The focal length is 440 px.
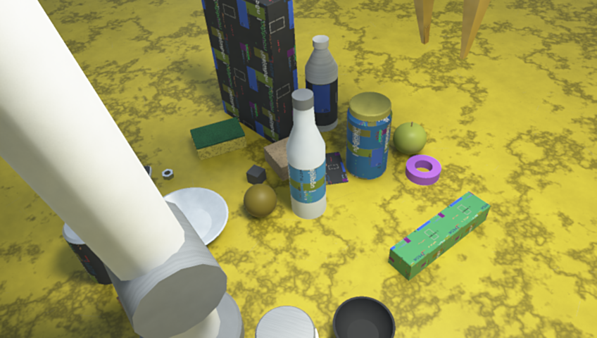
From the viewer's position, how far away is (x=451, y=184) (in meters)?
0.786

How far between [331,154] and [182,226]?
438 mm

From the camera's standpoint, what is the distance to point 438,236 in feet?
2.164

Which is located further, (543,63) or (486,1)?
(543,63)

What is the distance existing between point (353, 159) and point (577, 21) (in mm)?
882

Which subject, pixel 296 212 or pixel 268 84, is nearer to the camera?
pixel 296 212

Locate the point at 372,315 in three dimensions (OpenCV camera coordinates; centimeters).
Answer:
(10.2, 20.0, 60.3)

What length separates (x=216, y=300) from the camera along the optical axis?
48.0 centimetres

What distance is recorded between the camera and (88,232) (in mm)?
363

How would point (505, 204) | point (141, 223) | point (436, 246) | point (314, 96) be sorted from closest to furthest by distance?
1. point (141, 223)
2. point (436, 246)
3. point (505, 204)
4. point (314, 96)

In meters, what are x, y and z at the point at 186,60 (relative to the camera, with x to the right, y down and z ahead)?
(-0.296, -0.289, 1.169)

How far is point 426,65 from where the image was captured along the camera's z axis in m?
1.085

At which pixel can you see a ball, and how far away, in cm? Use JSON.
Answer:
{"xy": [260, 200], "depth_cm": 71.7}

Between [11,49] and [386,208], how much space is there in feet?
1.995

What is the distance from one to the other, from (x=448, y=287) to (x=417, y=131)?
0.299 metres

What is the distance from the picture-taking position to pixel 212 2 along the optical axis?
787 millimetres

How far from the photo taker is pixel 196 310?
1.538ft

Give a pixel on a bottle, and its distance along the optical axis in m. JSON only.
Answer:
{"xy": [323, 84], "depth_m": 0.837}

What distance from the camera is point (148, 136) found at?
3.071 feet

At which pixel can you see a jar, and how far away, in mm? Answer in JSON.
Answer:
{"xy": [368, 134], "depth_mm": 728}
